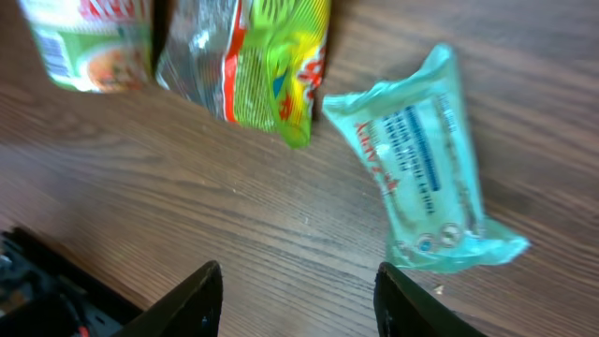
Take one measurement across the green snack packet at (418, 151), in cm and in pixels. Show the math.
Physical size ≈ 11.6 cm
Endpoints: (388, 81), (468, 267)
Apparent size = √((468 - 388)² + (267 - 81)²) = 202 px
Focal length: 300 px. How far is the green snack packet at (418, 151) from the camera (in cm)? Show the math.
Distance from the camera = focal length · physical size / apparent size = 300 · 11.6 / 202 = 17.2 cm
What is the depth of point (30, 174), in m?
0.38
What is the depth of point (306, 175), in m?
0.23
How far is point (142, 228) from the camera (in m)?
0.33
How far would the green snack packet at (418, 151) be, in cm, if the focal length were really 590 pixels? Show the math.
Distance from the camera = focal length · physical size / apparent size = 590 · 11.6 / 202 = 33.9 cm
